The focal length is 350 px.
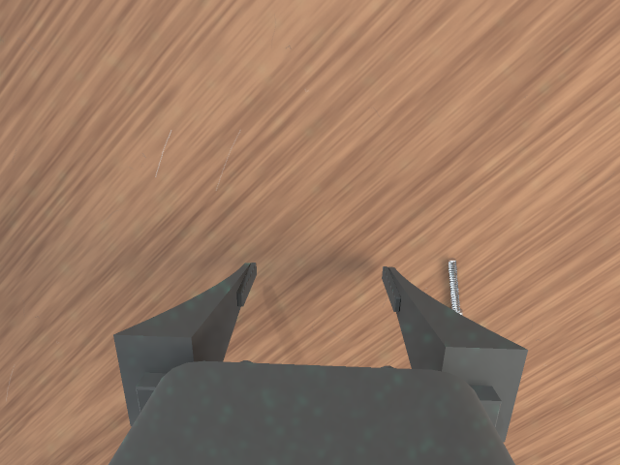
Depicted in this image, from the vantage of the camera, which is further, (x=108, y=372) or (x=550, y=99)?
(x=108, y=372)

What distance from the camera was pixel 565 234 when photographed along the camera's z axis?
0.163 metres

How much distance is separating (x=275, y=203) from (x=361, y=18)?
0.272 feet

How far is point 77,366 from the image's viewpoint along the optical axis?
0.648ft

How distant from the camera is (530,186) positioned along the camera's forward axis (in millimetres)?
156

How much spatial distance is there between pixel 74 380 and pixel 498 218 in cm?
24.4

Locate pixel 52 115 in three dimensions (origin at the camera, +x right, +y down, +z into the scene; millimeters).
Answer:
(-112, -51, 152)

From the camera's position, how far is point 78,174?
6.31 inches

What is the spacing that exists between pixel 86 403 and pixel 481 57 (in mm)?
272

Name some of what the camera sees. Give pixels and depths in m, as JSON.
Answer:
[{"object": "bolt", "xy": [453, 286], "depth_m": 0.169}]

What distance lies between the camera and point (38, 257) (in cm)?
17.5

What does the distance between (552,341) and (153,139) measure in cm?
22.1

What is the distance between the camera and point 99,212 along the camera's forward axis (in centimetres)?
16.6

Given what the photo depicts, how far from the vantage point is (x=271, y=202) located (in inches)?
6.39

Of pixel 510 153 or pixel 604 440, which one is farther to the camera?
pixel 604 440

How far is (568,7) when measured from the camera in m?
0.133

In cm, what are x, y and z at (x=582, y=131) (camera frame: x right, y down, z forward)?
(11.5, -4.3, 14.8)

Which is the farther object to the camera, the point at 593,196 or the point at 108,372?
the point at 108,372
